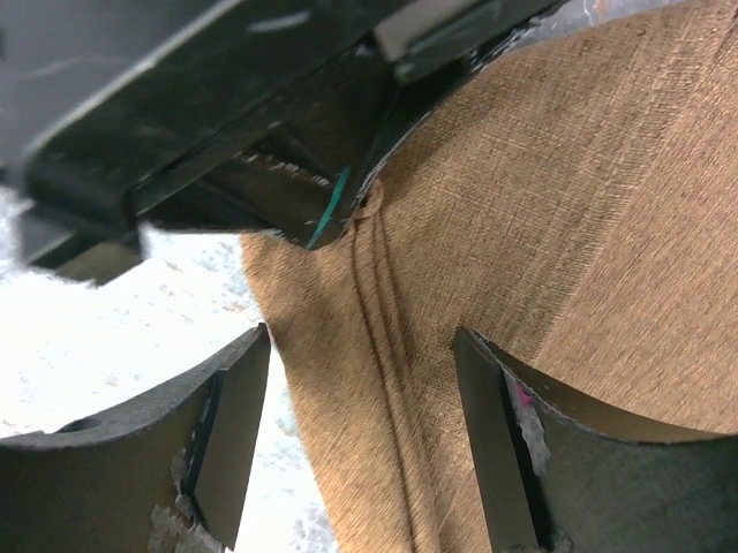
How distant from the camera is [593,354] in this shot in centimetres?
16.6

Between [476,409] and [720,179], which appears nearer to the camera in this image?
[476,409]

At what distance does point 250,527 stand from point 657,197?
0.203 meters

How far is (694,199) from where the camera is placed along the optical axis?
0.496 feet

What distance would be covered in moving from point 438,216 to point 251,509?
143mm

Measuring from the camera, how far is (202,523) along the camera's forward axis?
0.294ft

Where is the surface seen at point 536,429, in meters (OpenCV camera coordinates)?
(0.031, 0.027, 0.081)

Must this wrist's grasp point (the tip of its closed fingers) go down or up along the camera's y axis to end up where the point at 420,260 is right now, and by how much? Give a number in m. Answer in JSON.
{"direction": "up", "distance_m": 0.027}

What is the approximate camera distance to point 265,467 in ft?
0.597

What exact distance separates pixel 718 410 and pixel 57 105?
0.220m

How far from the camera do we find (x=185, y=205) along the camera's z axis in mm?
86

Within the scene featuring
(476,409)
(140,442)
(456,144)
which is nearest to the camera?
(140,442)

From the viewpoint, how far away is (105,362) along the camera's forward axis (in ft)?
0.565

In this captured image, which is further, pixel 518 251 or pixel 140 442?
pixel 518 251

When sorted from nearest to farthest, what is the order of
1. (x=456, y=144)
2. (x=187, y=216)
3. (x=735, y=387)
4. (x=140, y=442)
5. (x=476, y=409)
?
(x=140, y=442), (x=187, y=216), (x=476, y=409), (x=456, y=144), (x=735, y=387)

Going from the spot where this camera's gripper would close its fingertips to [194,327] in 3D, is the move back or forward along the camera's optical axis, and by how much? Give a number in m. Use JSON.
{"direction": "forward", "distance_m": 0.019}

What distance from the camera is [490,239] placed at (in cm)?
15.4

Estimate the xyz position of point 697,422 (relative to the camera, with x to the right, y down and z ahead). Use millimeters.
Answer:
(128, 56, 172)

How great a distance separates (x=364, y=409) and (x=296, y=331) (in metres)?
0.036

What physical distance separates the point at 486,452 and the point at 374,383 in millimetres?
52

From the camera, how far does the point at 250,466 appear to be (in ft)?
0.416

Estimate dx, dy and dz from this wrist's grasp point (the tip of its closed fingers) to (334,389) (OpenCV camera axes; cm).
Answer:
(-0.9, 1.8, 0.8)

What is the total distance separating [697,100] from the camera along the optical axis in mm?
142

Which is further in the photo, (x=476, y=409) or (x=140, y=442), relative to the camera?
(x=476, y=409)

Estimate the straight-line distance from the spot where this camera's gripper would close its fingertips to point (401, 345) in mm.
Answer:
18

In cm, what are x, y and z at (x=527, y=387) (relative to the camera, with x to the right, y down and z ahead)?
(3.4, 2.3, 9.4)

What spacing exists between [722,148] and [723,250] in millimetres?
35
